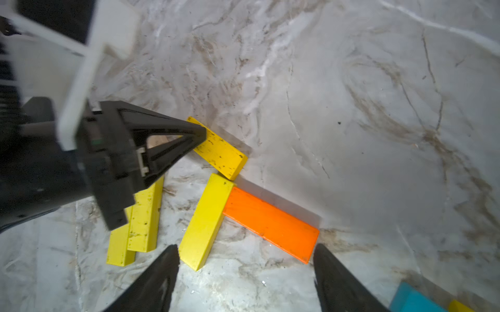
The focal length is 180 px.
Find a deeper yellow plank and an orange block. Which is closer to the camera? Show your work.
Deeper yellow plank: at (143, 232), depth: about 20.3 cm
Orange block: at (271, 223), depth: about 16.5 cm
Compare the depths: 16.5 < 20.3
Closer to the camera: orange block
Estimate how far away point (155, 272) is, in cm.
7.3
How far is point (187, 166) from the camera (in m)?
0.220
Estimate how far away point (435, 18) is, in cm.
17.5
